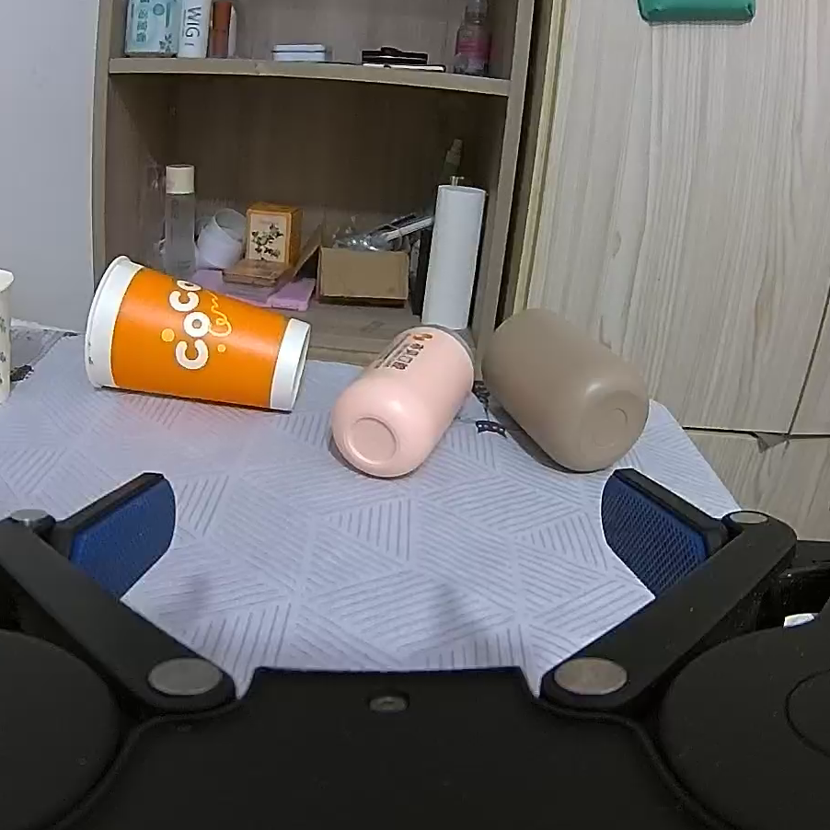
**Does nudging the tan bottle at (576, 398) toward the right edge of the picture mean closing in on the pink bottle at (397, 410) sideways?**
no

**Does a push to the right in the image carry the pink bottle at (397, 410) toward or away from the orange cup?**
away from

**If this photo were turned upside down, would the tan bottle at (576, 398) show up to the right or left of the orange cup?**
left

